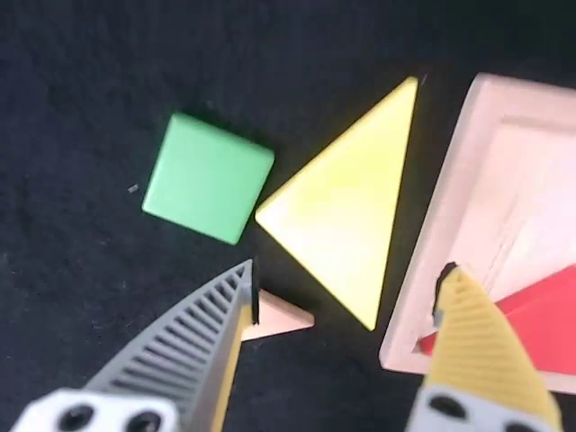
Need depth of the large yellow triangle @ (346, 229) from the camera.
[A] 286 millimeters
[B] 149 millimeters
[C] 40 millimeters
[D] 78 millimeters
B
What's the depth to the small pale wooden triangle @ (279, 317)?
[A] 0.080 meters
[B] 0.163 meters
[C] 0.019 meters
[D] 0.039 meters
B
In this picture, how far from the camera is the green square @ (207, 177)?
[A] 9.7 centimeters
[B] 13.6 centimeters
B
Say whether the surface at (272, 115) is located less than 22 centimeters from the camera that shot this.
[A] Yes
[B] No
A
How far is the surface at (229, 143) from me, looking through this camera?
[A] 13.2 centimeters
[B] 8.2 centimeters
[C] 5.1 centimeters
A
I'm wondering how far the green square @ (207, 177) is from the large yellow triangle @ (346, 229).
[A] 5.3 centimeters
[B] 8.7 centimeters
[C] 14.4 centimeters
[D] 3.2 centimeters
A
